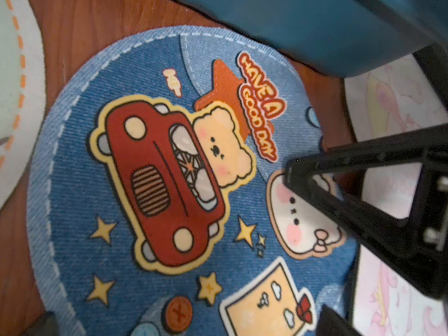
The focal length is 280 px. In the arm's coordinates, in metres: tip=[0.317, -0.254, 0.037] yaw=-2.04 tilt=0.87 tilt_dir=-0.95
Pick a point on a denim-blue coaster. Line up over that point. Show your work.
Denim-blue coaster: pixel (191, 268)
Where the gripper would land: (163, 306)
Gap right in the picture: about 0.012 m
Gap up in the picture: about 0.013 m
Picture right, in the arm's axes = (cos(yaw), sin(yaw)) = (cos(-2.04), sin(-2.04)) = (-0.452, -0.892)
Picture up, in the arm's axes = (-sin(yaw), cos(yaw)) = (0.892, -0.452)
Move = gap right * picture right + gap up * picture up = 0.012 * (-0.452, -0.892) + 0.013 * (0.892, -0.452) = (0.006, -0.017) m
Goal = tip + move = (0.317, -0.254) + (0.006, -0.017) = (0.323, -0.271) m
Length of the move = sqrt(0.006^2 + (-0.017)^2) = 0.018 m
Lined up before the move (within 0.02 m)? 0.018 < 0.02, so yes
